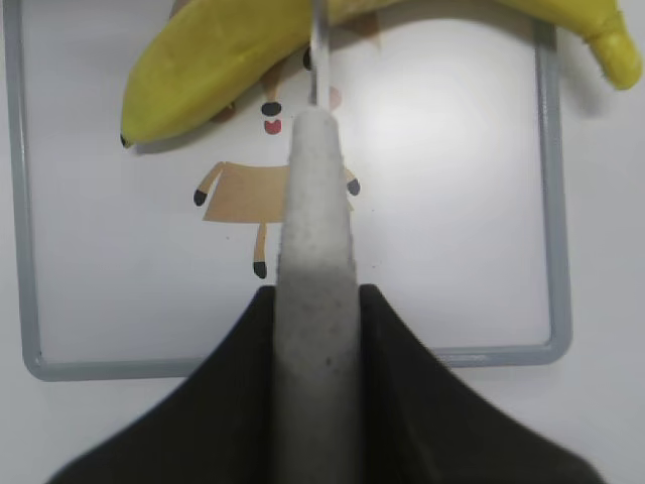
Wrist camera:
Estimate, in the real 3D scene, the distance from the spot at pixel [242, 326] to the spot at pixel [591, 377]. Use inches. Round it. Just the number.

6

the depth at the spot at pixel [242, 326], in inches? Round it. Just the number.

4

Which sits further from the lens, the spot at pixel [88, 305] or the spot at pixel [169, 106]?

spot at pixel [88, 305]

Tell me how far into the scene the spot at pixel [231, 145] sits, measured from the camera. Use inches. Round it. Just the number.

8

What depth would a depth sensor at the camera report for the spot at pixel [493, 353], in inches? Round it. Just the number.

8

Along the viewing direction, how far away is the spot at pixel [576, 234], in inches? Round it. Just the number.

8

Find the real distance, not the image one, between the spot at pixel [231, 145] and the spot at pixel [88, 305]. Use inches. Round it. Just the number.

4

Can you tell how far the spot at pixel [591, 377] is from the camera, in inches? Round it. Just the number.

8

